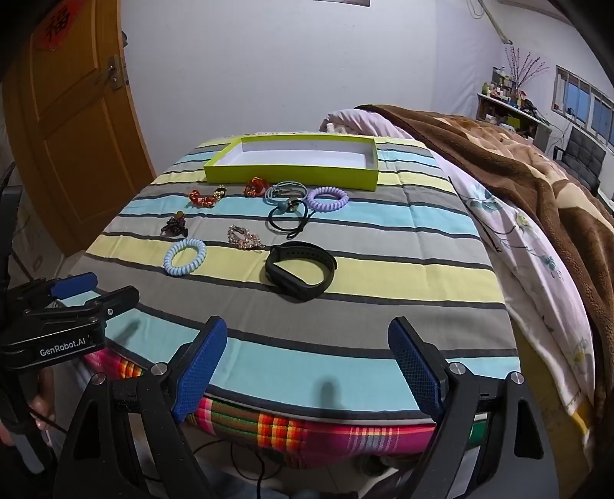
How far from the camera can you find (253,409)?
0.436 ft

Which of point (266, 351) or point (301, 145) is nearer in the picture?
point (266, 351)

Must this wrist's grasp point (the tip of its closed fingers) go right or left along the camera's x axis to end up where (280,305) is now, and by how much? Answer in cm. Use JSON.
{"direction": "left", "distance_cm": 2.2}

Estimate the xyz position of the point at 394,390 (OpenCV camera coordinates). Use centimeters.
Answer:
(6.1, 9.1, 13.4)

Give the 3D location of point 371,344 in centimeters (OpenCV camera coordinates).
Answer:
(5.0, 6.5, 16.4)

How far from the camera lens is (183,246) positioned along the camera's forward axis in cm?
25.2

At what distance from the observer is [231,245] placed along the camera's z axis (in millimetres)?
253

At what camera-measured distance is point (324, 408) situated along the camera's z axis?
0.131m

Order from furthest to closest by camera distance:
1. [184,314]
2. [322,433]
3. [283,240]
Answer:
[283,240]
[184,314]
[322,433]

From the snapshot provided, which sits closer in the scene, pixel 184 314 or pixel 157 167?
pixel 184 314

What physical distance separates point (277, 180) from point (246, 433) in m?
0.314

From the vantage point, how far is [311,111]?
1274 mm

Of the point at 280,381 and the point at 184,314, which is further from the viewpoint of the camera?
the point at 184,314

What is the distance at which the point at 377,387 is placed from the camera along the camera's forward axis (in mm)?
138

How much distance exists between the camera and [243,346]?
0.552 feet

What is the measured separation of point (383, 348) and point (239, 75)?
4.721 feet

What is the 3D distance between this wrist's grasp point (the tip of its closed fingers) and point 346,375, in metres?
0.056

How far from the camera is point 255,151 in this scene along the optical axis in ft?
1.478

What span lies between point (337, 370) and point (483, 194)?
1.563ft

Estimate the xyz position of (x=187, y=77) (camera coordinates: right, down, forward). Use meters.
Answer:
(-0.658, -1.003, 0.897)

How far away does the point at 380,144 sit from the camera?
0.449 m

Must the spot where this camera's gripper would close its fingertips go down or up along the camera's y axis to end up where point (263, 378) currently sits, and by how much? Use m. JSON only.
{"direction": "down", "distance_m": 0.048}

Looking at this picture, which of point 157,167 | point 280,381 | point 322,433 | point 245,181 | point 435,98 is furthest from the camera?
point 435,98

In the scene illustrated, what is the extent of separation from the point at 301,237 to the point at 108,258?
280 millimetres

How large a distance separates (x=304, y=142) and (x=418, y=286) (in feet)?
1.163

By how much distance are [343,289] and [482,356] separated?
14.0 cm

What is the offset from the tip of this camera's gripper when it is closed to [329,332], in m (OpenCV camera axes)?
(0.017, 0.021, 0.046)
